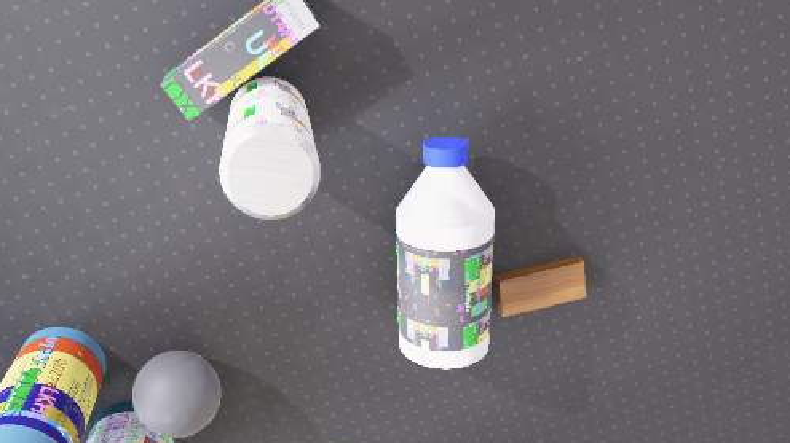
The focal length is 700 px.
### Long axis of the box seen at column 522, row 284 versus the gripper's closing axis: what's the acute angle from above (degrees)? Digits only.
11

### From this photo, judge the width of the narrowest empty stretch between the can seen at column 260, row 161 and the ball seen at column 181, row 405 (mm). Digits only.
162

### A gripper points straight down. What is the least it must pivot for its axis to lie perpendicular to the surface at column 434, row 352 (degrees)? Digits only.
24

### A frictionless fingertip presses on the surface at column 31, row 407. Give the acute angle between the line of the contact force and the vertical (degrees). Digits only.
90

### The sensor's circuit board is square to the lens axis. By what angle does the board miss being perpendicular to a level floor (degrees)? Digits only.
66

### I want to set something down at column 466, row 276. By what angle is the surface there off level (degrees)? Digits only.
14

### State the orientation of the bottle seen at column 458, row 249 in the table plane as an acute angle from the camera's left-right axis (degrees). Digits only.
89

